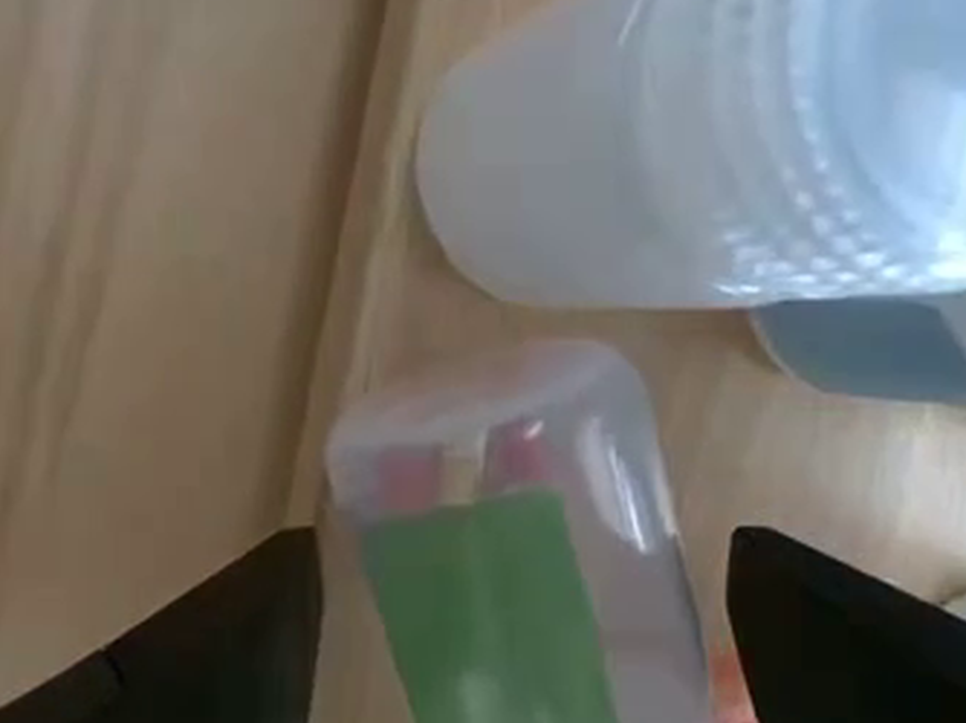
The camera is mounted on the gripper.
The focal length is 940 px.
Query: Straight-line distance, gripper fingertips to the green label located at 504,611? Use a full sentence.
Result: The straight-line distance between the gripper tips and the green label located at 504,611 is 1.6 cm.
